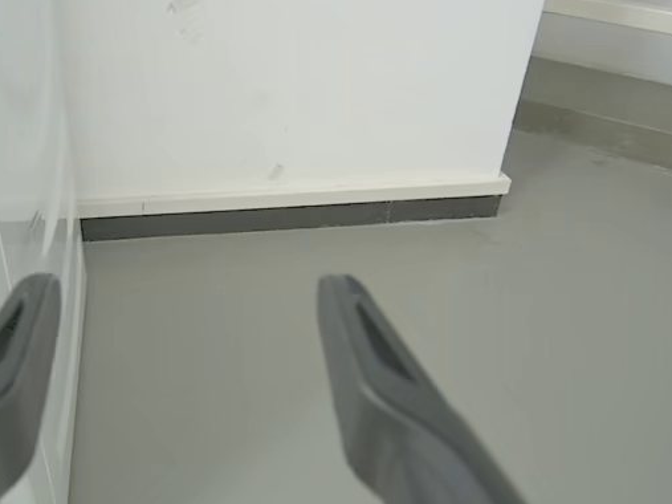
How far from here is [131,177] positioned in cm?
96.9

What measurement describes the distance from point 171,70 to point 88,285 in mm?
336

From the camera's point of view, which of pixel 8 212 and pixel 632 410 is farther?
pixel 632 410

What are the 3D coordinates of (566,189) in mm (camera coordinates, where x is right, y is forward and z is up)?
(395, 1285, 112)

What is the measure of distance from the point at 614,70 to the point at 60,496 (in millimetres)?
1501

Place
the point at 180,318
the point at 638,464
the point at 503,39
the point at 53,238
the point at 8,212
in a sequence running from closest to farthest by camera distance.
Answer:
the point at 8,212 < the point at 53,238 < the point at 638,464 < the point at 180,318 < the point at 503,39

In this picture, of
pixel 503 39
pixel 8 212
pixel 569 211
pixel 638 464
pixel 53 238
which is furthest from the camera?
pixel 569 211

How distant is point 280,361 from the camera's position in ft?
2.746

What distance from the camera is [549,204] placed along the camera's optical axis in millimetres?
1238

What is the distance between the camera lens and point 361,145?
40.70 inches

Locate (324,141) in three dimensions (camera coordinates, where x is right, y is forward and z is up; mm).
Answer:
(-22, 1015, 168)

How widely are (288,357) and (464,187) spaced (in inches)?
17.15

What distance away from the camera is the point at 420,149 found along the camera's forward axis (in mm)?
1064

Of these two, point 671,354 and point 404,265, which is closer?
point 671,354

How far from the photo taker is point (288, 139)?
99.8 centimetres

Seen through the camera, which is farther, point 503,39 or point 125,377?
point 503,39

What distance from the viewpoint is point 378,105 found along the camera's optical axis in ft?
3.300

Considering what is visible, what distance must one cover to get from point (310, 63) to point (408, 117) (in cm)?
17.7

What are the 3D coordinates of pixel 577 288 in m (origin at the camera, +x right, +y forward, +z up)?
(0.332, 1.035, -0.052)

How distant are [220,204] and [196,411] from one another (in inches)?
14.63

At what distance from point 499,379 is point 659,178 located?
0.683 metres

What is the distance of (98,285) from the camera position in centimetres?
92.9

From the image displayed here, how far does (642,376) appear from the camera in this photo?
2.938ft
